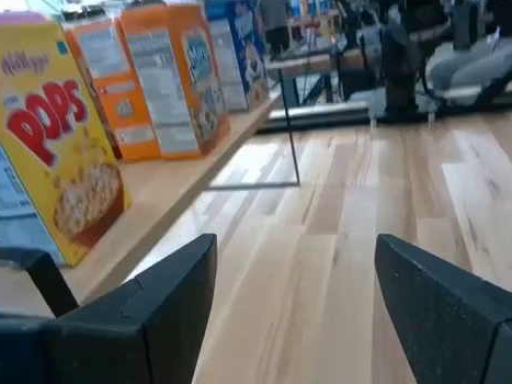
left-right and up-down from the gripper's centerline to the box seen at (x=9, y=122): left 13.0 cm, up 2.9 cm
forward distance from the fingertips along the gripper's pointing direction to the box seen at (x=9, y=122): 6.6 cm
